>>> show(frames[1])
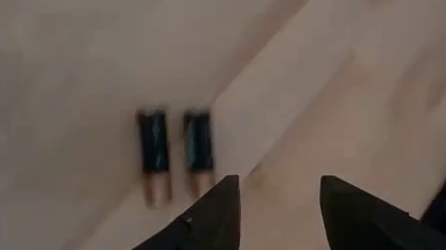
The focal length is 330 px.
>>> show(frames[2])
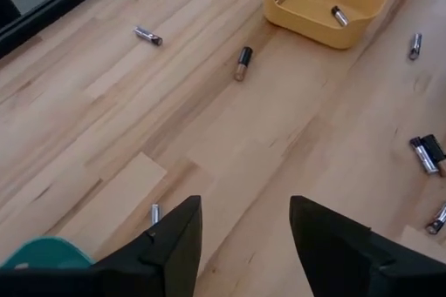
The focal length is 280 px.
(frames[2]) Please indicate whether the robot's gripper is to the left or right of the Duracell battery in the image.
left
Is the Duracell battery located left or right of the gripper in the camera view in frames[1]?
left
